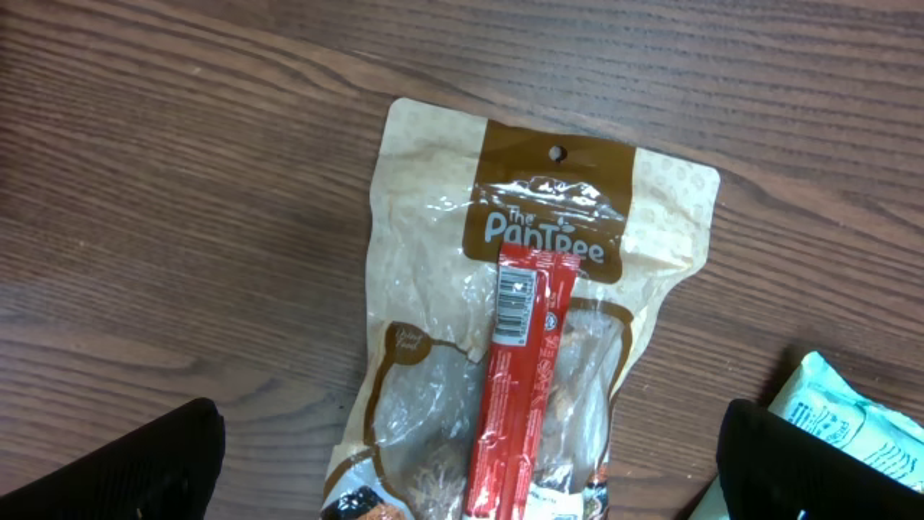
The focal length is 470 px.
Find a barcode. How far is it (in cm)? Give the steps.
Pixel: (517, 279)
Endpoints: (510, 345), (518, 268)
Apparent span = sqrt((518 - 510)**2 + (345 - 268)**2) = 77 px
Physical span ~ 3.2 cm
Distance = focal length * physical span / apparent span = 470 * 3.2 / 77 = 19.5 cm
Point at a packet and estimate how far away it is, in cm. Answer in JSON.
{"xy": [482, 185], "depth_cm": 20.3}
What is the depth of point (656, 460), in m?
0.249
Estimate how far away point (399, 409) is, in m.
0.221
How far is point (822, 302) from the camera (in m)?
0.230
